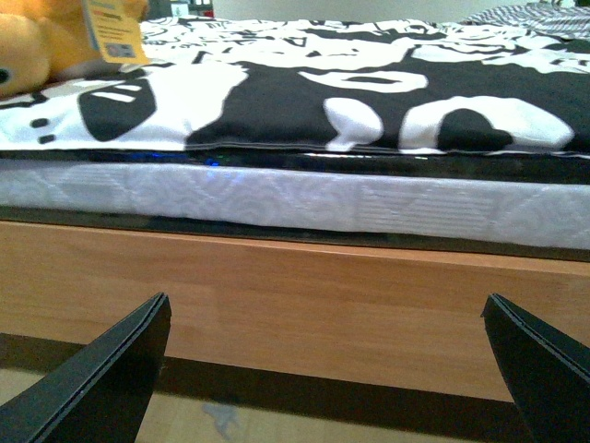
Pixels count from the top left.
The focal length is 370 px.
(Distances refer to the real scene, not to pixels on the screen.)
Prompt: Checking: how far is the spot at (482, 199) from the spot at (452, 173)?
Response: approx. 3.1 cm

Prompt: Which is further into the scene, the spot at (482, 199) or the spot at (127, 185)?
Response: the spot at (127, 185)

Prompt: Distance of the spot at (478, 242) relative to the spot at (188, 120)?
Response: approx. 24.2 cm

Prompt: Tell me how much more distant the spot at (73, 250) is than the spot at (452, 173).
Response: approx. 8.0 cm

Prompt: Where along the depth axis is the spot at (253, 197), counting from the camera?
Response: approx. 29.0 cm

